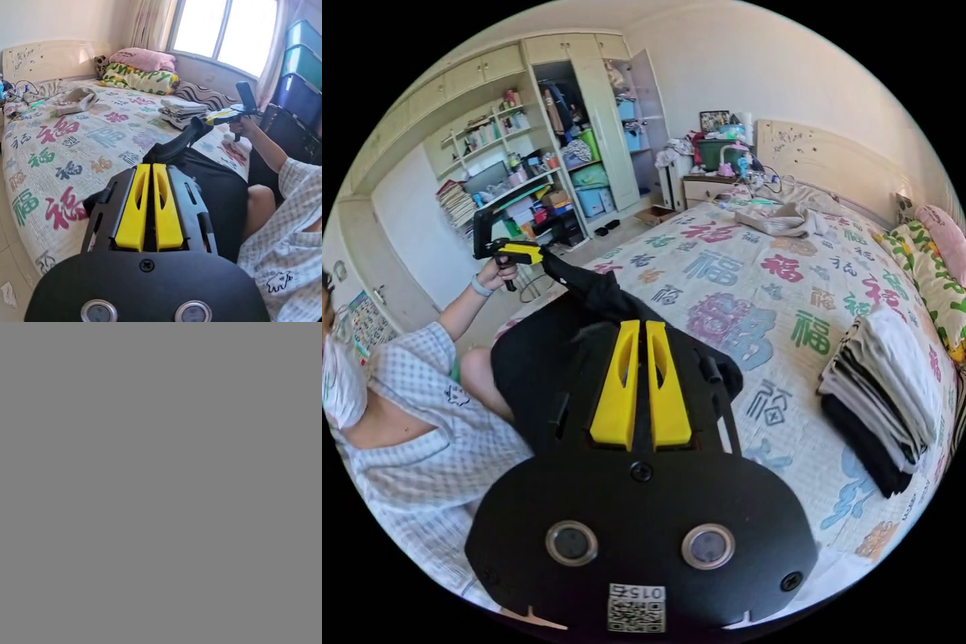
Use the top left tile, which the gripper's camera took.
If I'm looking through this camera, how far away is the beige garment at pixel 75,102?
70 cm

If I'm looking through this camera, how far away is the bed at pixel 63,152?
41 cm

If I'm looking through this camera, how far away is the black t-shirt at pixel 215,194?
42 cm

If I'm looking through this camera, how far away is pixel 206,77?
151 cm

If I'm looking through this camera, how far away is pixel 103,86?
124 cm

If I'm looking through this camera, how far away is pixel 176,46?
168 cm

